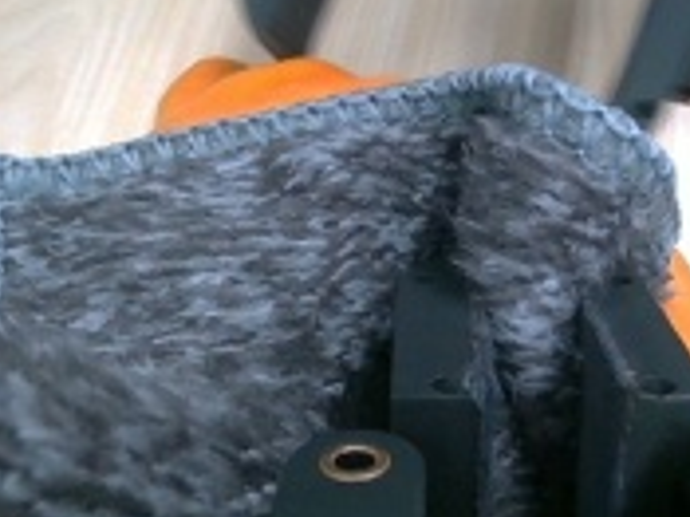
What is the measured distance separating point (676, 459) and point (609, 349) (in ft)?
0.04

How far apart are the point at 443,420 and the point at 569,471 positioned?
23 mm

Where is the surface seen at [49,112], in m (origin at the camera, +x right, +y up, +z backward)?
(-0.081, 0.041, -0.250)

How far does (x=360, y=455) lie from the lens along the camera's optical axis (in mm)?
72

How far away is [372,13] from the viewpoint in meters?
0.27

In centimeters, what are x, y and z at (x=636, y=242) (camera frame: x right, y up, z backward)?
(3.3, 0.2, -9.2)

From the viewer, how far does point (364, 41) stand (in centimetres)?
26.7

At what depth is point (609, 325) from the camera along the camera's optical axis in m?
0.09

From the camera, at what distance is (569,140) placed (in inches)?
3.69

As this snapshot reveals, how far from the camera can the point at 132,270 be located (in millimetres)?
102

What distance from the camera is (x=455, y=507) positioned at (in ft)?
0.26

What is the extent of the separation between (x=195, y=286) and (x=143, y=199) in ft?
0.04

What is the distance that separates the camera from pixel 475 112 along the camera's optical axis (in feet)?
0.31

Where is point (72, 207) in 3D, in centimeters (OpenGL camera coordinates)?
(-3.0, 0.6, -10.0)

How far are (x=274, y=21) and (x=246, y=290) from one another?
0.05 m

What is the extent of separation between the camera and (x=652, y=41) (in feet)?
0.40
